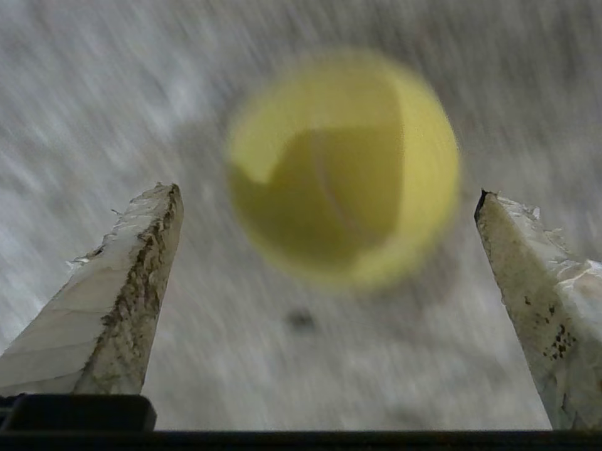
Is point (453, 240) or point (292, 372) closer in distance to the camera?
point (453, 240)

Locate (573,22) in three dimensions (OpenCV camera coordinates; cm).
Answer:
(8.2, -6.2, 12.2)

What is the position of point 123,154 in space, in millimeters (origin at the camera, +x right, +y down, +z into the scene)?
(-73, -29, 166)

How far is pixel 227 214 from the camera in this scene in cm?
17.4

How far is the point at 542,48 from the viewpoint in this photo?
0.127 metres

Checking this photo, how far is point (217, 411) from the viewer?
9.64 inches

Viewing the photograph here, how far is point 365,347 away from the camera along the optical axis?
20.1cm

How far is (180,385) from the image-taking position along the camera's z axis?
23.7 centimetres

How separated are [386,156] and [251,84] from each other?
0.226 feet

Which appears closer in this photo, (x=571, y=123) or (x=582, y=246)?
(x=571, y=123)

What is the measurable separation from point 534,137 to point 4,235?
0.783 ft

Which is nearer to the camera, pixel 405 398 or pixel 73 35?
pixel 73 35

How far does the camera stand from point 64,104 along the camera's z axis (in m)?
0.159

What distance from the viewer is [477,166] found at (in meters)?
0.148

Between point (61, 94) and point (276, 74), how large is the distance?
86mm

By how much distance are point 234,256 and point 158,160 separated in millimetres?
53

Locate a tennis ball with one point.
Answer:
(342, 165)

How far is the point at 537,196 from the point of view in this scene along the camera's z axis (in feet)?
0.494
